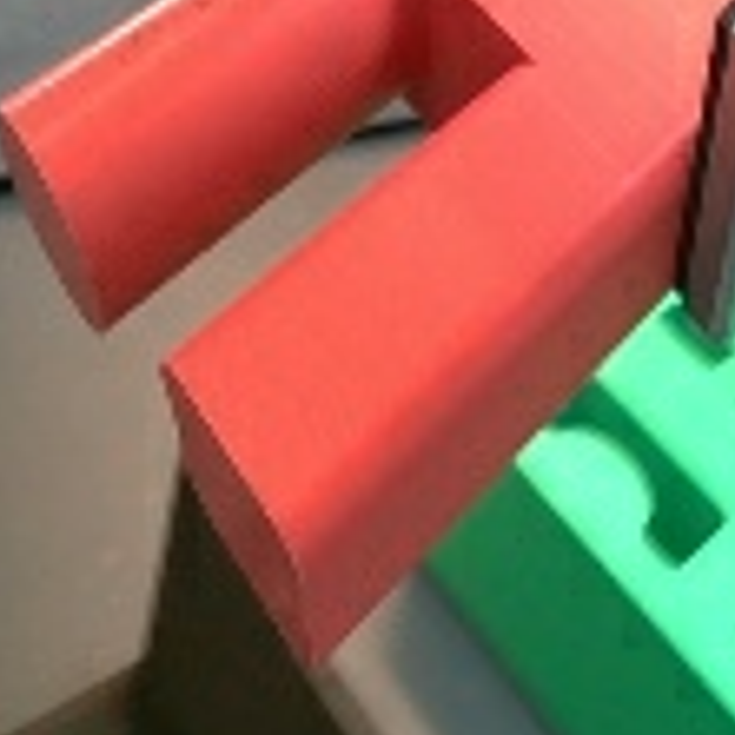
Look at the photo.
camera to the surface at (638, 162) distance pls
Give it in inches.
Roughly 4.6 inches from the viewpoint.
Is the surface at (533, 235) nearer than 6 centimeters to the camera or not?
No
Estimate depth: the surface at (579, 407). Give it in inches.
Roughly 13.9 inches.
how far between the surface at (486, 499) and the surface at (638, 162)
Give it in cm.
I get 20.6 centimeters.
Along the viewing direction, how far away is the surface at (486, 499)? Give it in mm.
Its depth is about 316 millimeters.
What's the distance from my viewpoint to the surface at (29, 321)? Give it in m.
Somewhere near 0.357 meters.
